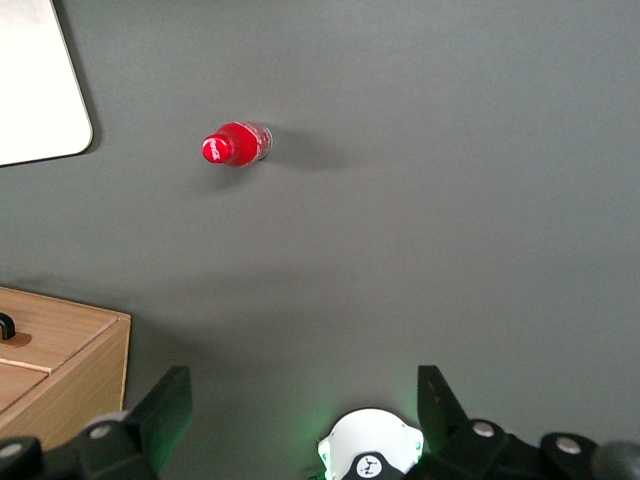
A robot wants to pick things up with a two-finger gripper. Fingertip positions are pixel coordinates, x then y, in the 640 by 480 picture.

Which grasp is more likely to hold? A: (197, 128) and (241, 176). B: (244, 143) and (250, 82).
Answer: A

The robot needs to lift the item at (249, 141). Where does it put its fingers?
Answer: [[224, 121], [237, 171]]

